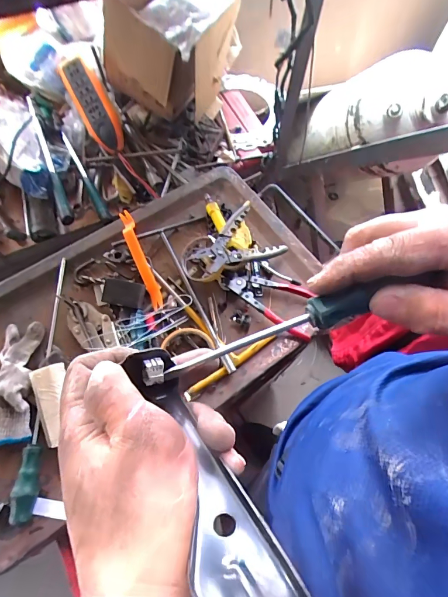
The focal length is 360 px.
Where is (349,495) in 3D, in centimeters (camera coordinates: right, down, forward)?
(7.9, 12.4, 22.5)

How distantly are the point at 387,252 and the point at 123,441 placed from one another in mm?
166

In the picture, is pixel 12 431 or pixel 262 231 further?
pixel 262 231

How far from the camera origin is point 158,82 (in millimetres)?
765

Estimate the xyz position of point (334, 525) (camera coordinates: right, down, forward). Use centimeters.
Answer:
(7.0, 14.3, 22.3)

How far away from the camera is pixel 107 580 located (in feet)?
0.448

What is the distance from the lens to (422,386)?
261 mm

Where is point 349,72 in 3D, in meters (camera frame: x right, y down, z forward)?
(0.572, -1.032, 1.622)

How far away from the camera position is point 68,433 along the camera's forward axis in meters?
0.181

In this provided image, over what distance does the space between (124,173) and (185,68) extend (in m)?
0.261

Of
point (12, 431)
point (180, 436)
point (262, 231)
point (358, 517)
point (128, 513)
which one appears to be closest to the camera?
point (128, 513)

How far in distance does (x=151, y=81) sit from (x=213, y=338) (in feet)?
1.937

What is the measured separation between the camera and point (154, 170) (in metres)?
0.863

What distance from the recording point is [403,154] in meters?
0.616

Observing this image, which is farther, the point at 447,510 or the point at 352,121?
the point at 352,121

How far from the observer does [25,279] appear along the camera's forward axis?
0.615 m

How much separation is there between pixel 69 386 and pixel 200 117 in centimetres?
85.5

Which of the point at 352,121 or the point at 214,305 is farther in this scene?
the point at 352,121

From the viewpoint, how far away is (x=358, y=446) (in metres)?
0.246

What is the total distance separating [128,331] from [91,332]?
6.7 centimetres

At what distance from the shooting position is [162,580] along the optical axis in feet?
0.445

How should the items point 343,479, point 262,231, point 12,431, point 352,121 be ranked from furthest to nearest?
point 352,121 > point 262,231 > point 12,431 > point 343,479

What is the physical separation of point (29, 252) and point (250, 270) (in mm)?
498
